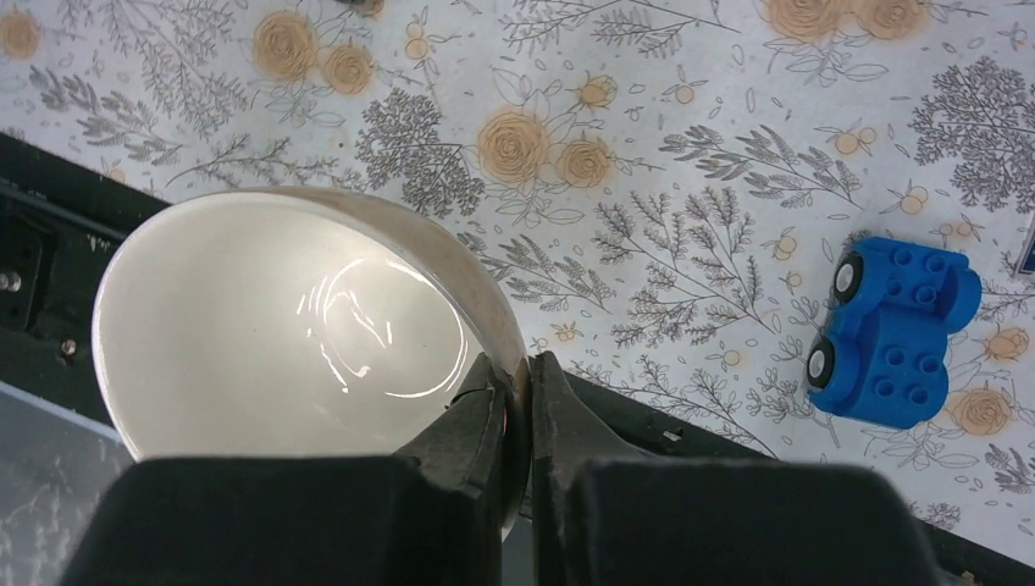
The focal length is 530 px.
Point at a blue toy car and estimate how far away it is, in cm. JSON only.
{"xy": [907, 286], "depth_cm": 26.4}
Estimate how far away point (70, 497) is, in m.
0.36
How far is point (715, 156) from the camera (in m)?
0.29
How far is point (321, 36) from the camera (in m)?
0.30
